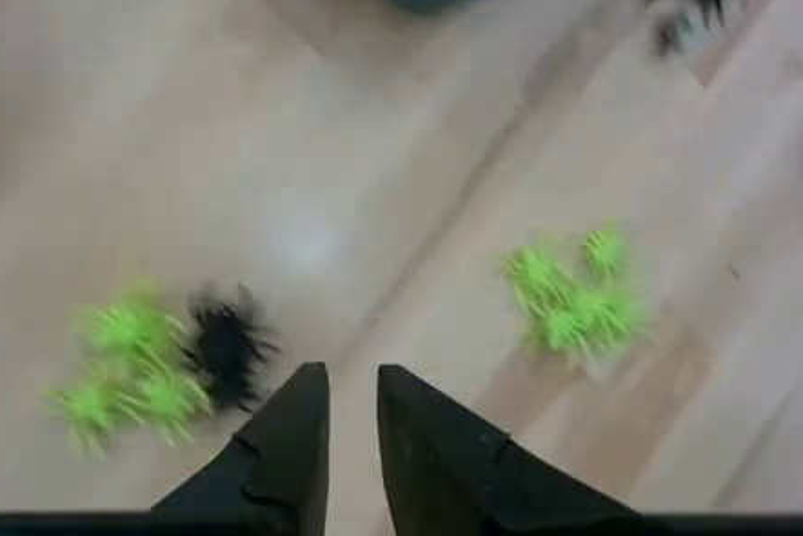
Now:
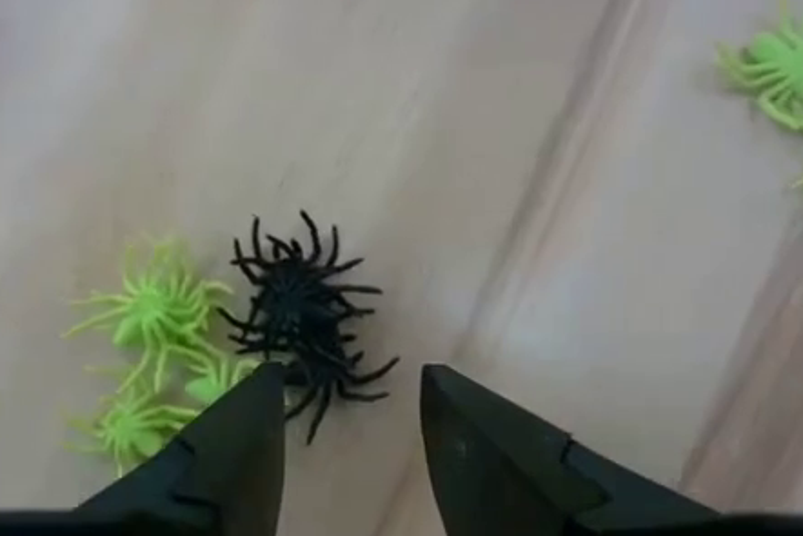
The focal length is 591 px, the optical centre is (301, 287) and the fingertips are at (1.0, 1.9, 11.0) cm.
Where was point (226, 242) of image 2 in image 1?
[184, 291]
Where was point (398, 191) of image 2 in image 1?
[306, 287]
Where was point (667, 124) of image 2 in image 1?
[467, 286]
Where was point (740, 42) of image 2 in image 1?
[519, 247]
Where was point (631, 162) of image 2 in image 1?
[442, 304]
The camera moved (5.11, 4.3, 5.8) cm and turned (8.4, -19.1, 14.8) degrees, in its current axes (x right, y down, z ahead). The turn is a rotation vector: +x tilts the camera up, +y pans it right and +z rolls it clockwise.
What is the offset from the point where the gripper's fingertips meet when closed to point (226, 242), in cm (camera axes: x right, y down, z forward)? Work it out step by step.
Same point in image 1: (184, 291)
Lens distortion: small
With the camera's turn undone = (184, 291) rotated by (-8.4, 19.1, -14.8) degrees = (397, 382)
Shift in x = 397 - 226 = 171 px
Pixels from centre = 397 - 301 = 96 px
Depth = (focal length · move right - pixels from centre · move ahead) / shift = (591 · 5.11 - 96 · 5.8) / 171 = (3020.01 - 556.8) / 171 = 2463.21 / 171 = 14.4 cm
Right of the camera = (x - centre x) · depth / focal length = (226 - 301) · 14.4 / 591 = -1.8 cm
Down from the camera = (y - centre y) · depth / focal length = (242 - 287) · 14.4 / 591 = -1.1 cm
From the fingertips = (right, down, depth) - fingertips = (-1.8, -1.1, 14.4) - (1.0, 1.9, 11.0) = (-2.8, -3.0, 3.4) cm
Between the fingers? no
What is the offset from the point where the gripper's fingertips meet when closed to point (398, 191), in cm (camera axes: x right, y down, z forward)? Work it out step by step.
Same point in image 1: (306, 287)
Lens distortion: small
With the camera's turn undone = (306, 287) rotated by (-8.4, 19.1, -14.8) degrees = (522, 349)
Shift in y = 349 - 191 = 158 px
Pixels from centre = 349 - 287 = 62 px
Depth = (focal length · move down - pixels from centre · move ahead) / shift = (591 · 4.3 - 62 · 5.8) / 158 = (2541.3 - 359.6) / 158 = 2181.7 / 158 = 13.8 cm
Right of the camera = (x - centre x) · depth / focal length = (398 - 301) · 13.8 / 591 = 2.3 cm
Down from the camera = (y - centre y) · depth / focal length = (191 - 287) · 13.8 / 591 = -2.2 cm
From the fingertips = (right, down, depth) - fingertips = (2.3, -2.2, 13.8) - (1.0, 1.9, 11.0) = (1.3, -4.1, 2.8) cm
Between the fingers? no
